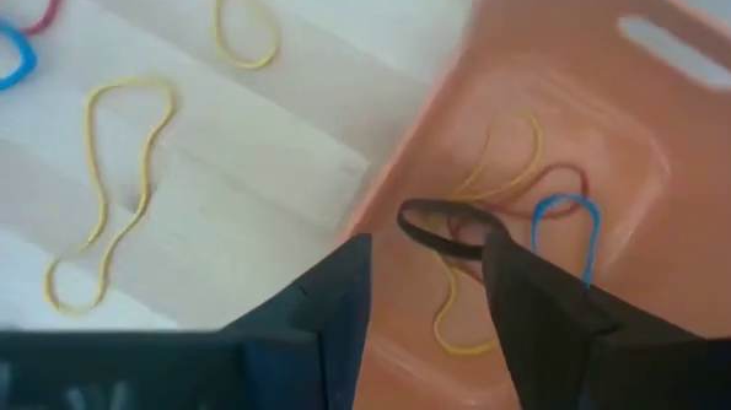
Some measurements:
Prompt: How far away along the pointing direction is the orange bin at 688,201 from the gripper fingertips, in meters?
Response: It's 0.08 meters.

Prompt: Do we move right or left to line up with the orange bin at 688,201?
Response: Should be right.

